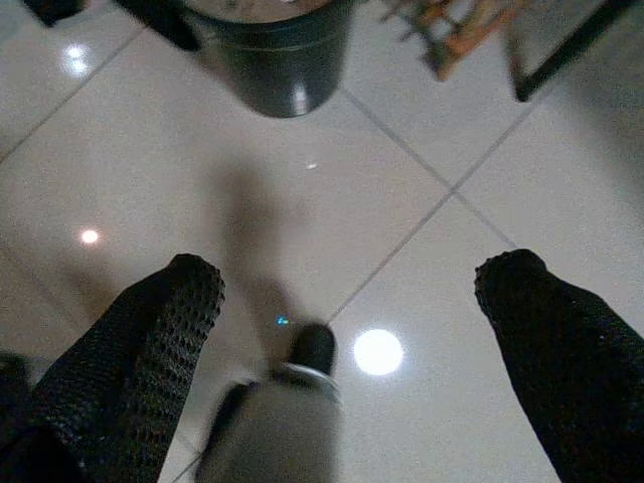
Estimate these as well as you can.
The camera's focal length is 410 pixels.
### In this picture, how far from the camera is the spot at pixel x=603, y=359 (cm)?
6.3 cm from the camera.

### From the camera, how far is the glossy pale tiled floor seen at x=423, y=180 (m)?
0.634 m or so.

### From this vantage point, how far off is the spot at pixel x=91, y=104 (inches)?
Maybe 24.9 in.

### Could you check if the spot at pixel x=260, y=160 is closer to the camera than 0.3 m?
No

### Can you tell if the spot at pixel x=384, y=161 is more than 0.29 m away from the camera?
Yes

